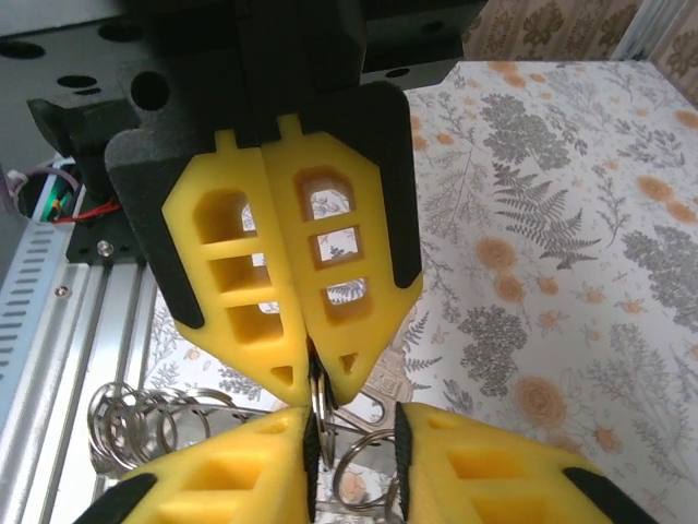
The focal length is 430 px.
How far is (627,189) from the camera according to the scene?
1.618 ft

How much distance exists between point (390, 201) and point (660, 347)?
0.407 m

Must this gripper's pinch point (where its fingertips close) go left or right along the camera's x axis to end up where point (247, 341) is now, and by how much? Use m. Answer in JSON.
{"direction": "left", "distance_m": 0.023}

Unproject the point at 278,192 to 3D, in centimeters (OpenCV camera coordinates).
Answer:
(-1.3, -1.2, 7.7)

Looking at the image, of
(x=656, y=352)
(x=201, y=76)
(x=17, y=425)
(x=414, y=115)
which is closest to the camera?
(x=201, y=76)

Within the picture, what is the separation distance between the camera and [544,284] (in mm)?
406

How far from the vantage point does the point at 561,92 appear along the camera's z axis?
605 mm

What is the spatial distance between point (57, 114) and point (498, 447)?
386 millimetres

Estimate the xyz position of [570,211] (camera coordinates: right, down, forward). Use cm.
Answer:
(24.0, -5.5, 46.5)

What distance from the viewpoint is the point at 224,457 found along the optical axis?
69mm

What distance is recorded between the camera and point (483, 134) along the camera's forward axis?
53.5cm

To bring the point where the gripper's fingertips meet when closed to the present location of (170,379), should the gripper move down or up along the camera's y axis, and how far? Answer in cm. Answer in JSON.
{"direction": "down", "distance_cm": 5.6}

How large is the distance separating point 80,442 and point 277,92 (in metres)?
0.332

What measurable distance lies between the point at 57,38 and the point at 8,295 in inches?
15.46

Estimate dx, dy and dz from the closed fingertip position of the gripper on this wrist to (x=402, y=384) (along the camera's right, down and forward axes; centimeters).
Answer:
(3.9, 6.3, 24.7)

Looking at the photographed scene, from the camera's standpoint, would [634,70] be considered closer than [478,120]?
No

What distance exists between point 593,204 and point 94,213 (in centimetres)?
52.2

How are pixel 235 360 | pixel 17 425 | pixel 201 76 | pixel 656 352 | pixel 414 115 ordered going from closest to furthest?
pixel 201 76 → pixel 235 360 → pixel 17 425 → pixel 656 352 → pixel 414 115

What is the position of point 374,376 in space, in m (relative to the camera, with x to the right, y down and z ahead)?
(0.018, 0.092, 0.343)

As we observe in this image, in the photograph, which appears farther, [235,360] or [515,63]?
[515,63]

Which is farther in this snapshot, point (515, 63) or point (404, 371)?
point (515, 63)

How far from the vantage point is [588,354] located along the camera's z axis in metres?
0.366

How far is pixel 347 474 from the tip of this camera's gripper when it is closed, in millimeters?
236

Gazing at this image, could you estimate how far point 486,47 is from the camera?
2.326 ft

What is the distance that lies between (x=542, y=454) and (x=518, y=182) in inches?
18.37

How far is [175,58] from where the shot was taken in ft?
0.228

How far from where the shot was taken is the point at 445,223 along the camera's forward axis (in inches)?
17.46
